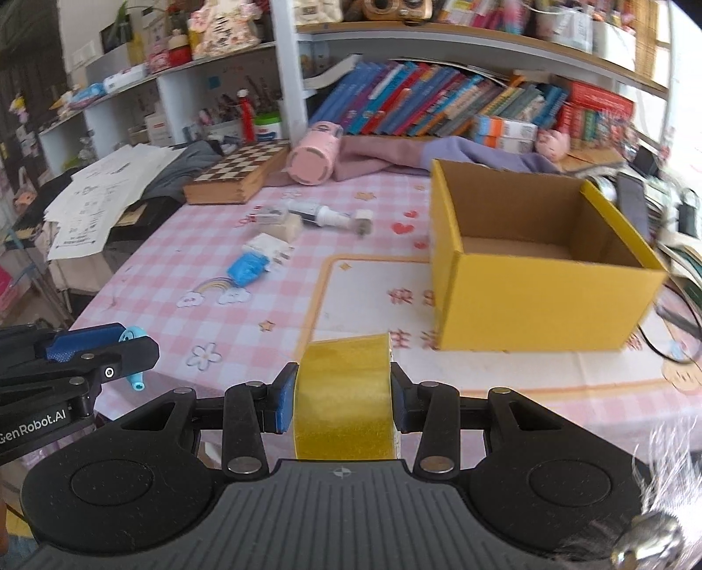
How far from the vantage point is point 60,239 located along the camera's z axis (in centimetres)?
57.6

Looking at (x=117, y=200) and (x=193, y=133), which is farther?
(x=193, y=133)

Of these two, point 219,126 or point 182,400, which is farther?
point 219,126

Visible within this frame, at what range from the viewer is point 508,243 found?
0.445m

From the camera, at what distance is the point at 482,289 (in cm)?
25.2

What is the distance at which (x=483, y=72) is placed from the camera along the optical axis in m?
0.585

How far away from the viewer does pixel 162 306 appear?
397mm

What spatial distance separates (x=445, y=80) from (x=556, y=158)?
1.034ft

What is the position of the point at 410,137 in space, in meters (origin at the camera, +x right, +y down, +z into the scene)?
(0.173, -0.389, 0.742)

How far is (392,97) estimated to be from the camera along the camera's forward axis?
0.679 meters

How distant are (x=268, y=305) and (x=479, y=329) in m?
0.238

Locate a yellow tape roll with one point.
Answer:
(345, 397)

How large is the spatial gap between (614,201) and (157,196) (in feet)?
3.122

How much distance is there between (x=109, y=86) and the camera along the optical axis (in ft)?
2.311

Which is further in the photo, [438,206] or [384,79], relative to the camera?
[384,79]

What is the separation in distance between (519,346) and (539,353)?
31 mm

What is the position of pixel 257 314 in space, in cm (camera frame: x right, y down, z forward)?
(-9.8, 2.5, 37.6)

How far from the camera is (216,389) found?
302 millimetres
